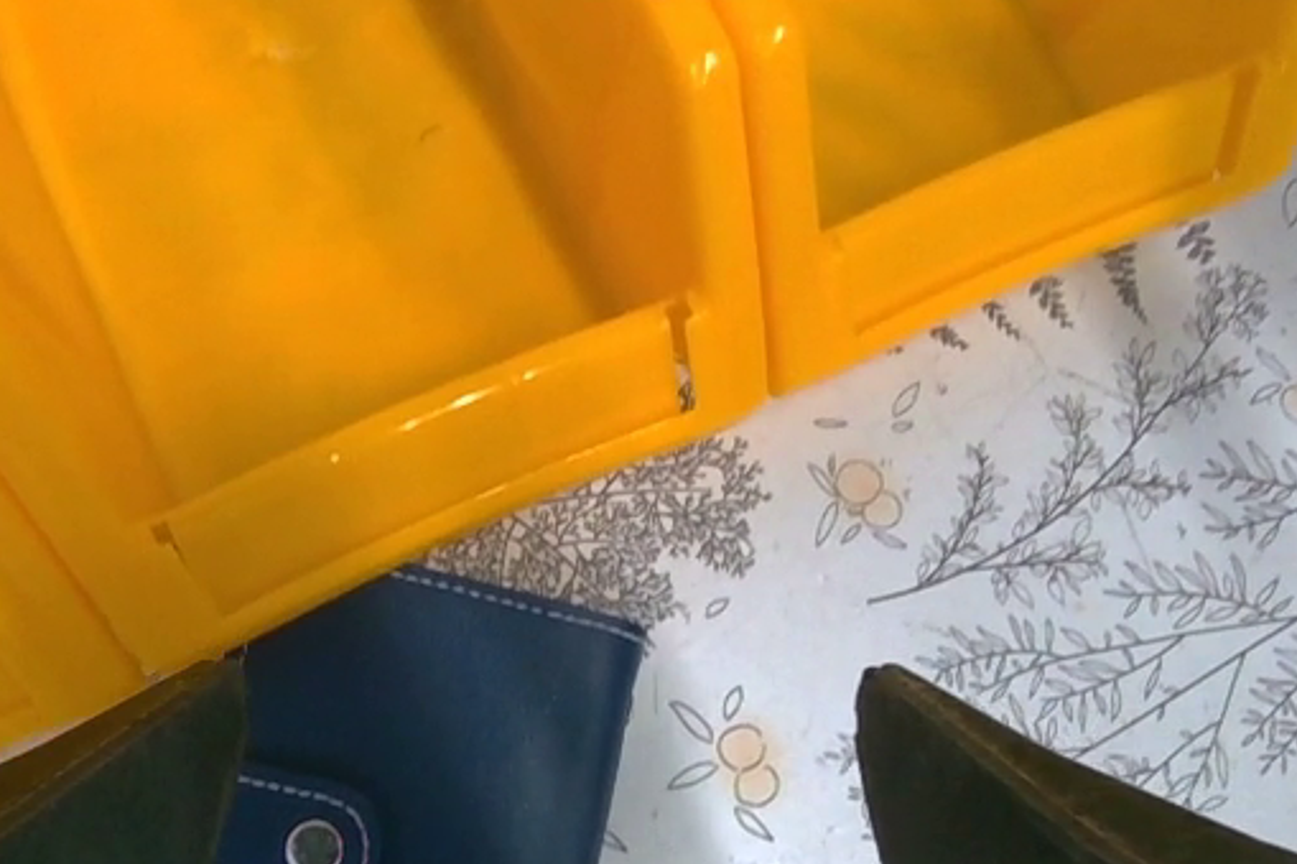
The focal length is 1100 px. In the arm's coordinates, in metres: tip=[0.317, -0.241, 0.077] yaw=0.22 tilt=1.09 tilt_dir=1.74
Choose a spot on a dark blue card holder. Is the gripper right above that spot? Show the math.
Dark blue card holder: at (439, 697)
Where the gripper would land: (531, 708)
Offset right in the picture: about -0.016 m
Offset up in the picture: about 0.002 m
Picture right, in the arm's axes = (cos(yaw), sin(yaw)) = (cos(0.22), sin(0.22)) = (0.976, 0.218)
Picture up, in the arm's axes = (-sin(yaw), cos(yaw)) = (-0.218, 0.976)
Move = offset right * picture right + offset up * picture up = -0.016 * (0.976, 0.218) + 0.002 * (-0.218, 0.976) = (-0.016, -0.002) m
Target = tip + move = (0.317, -0.241) + (-0.016, -0.002) = (0.301, -0.243) m
Length of the move = sqrt((-0.016)^2 + (-0.002)^2) = 0.016 m
Lined up (within 0.02 m)? 0.016 < 0.02, so yes
